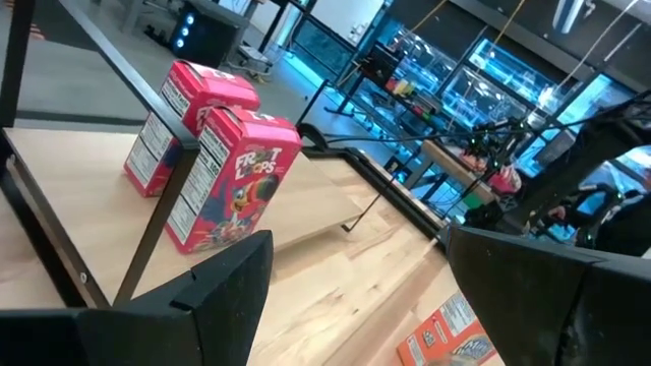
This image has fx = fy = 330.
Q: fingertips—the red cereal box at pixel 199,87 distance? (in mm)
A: 198 millimeters
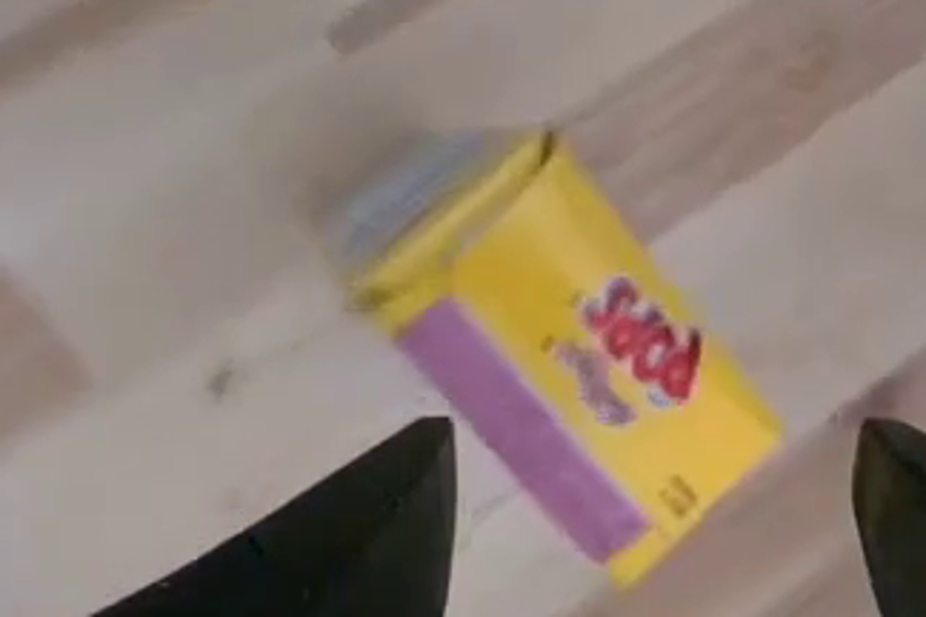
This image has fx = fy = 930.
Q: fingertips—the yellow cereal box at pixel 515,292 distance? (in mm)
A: 41 millimeters
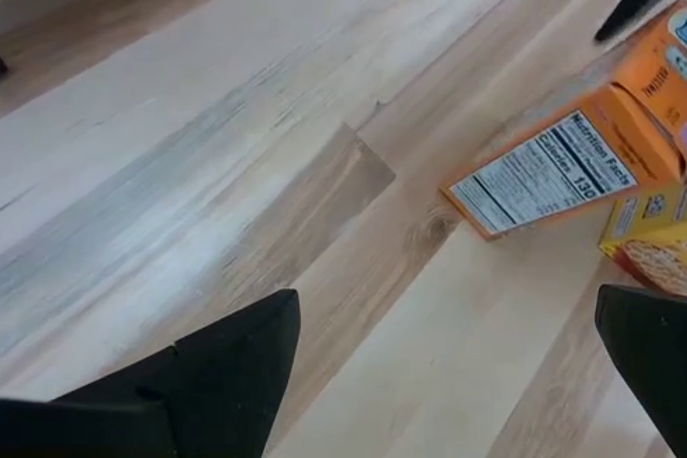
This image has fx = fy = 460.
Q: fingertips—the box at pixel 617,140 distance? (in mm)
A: 102 millimeters
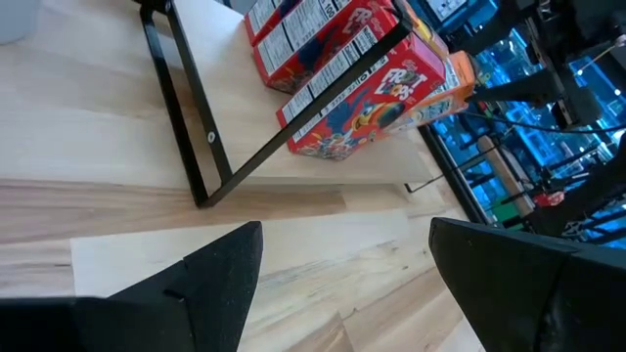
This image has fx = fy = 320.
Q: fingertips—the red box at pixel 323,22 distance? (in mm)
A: 177 millimeters
